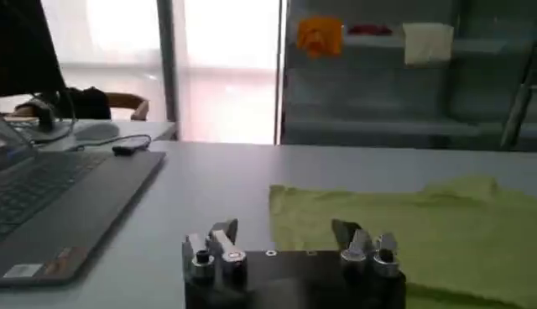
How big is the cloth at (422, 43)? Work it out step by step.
True size ~ 19.3 cm
Edges: (405, 43), (451, 43)
Apparent size = 451 - 405 = 46 px
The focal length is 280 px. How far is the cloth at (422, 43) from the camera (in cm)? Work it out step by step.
Distance = focal length * true size / apparent size = 280 * 19.3 / 46 = 117.5 cm
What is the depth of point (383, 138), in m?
1.611
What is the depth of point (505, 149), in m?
1.185
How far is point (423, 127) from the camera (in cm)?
124.3
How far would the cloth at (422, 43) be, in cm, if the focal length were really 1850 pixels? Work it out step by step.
Distance = focal length * true size / apparent size = 1850 * 19.3 / 46 = 776.2 cm
